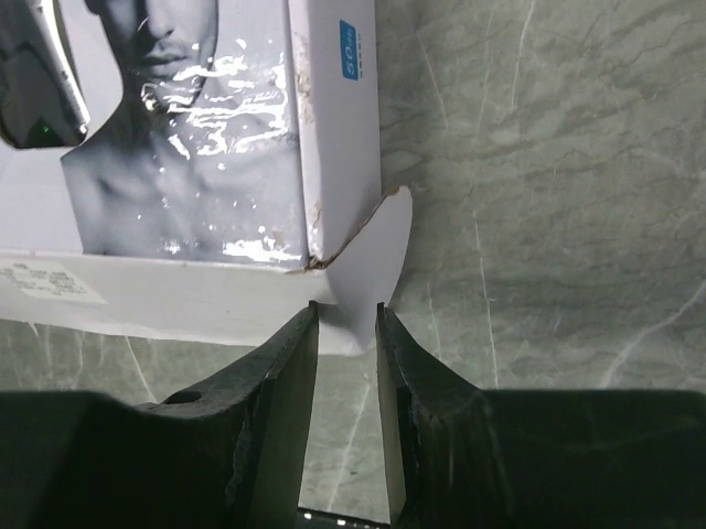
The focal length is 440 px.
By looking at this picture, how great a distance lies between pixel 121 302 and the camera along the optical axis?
17.4 cm

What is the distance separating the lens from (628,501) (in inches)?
1.13

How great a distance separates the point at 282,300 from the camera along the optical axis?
0.142 m

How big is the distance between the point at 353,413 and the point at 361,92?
0.151 metres

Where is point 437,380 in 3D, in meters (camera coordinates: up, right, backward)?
(-0.023, 0.015, -0.083)

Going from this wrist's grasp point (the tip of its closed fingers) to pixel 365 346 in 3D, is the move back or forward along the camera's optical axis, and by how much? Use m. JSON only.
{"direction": "forward", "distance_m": 0.019}

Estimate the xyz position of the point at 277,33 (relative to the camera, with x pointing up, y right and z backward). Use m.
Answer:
(0.056, -0.021, -0.106)

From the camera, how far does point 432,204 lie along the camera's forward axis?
170mm

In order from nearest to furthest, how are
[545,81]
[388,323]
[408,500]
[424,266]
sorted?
1. [408,500]
2. [388,323]
3. [545,81]
4. [424,266]

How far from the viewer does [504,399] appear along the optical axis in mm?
33

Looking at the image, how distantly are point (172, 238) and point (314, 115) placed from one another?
61 mm

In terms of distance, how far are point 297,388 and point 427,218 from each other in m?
0.093

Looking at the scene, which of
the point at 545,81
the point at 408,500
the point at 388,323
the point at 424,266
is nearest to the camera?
the point at 408,500

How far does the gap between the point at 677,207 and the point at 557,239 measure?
0.126 feet

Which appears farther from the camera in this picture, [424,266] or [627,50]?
[424,266]

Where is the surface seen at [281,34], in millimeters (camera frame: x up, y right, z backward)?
(56, -20, -106)

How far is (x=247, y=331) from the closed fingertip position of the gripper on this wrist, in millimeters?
43

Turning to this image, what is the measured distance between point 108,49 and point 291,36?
0.057 m

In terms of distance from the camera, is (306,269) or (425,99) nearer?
(306,269)

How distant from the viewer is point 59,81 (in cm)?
13.1

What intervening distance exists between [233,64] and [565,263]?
0.428 feet

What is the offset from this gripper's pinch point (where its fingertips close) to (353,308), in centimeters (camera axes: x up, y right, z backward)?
(0.3, 0.2, -0.3)

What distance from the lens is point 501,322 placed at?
176mm

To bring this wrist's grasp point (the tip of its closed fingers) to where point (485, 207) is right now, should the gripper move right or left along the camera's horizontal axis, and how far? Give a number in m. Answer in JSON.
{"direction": "right", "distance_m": 0.052}

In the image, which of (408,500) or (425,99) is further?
(425,99)

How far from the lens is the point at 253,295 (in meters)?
0.144

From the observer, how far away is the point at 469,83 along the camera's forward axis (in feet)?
0.501
